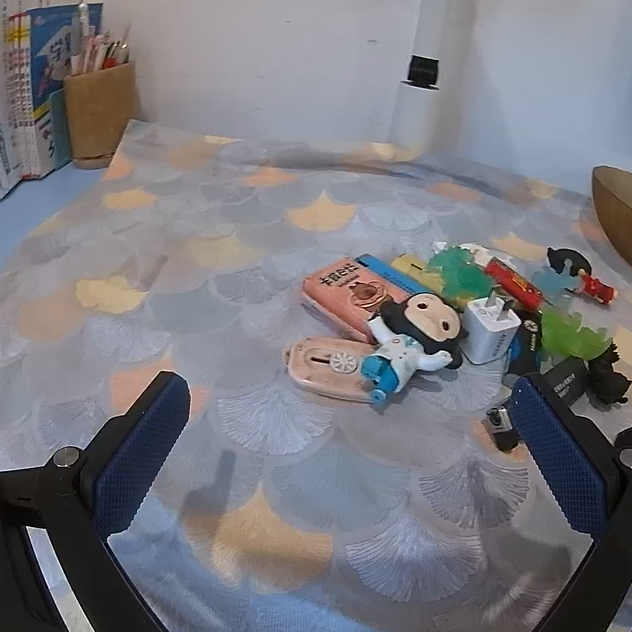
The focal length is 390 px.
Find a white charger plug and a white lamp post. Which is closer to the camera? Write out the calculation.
White charger plug: pixel (493, 331), depth ≈ 19.8 cm
White lamp post: pixel (437, 3), depth ≈ 31.1 cm
Compare the depths: 19.8 < 31.1
Answer: white charger plug
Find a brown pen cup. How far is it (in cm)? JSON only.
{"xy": [99, 116], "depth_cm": 35.6}
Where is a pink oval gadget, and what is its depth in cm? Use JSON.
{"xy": [321, 363], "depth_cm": 19.1}
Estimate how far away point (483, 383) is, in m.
0.201
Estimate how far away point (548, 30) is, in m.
0.376
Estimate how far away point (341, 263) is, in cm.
25.0
